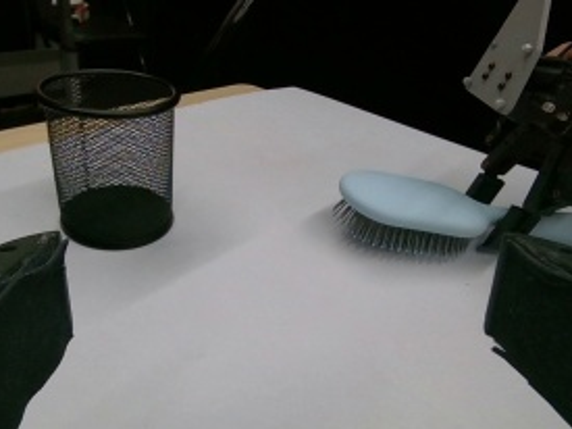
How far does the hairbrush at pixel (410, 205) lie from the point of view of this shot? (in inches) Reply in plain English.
From where the picture was taken, the hairbrush at pixel (410, 205) is about 13.1 in away.

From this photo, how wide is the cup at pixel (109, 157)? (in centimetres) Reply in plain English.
For the cup at pixel (109, 157), the width is 7.4 cm.

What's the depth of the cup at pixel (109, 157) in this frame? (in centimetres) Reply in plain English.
The z-distance from the camera to the cup at pixel (109, 157) is 27.5 cm.

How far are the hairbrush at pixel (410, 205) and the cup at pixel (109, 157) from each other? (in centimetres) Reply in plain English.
A string stretched from the hairbrush at pixel (410, 205) to the cup at pixel (109, 157) would measure 21.3 cm.

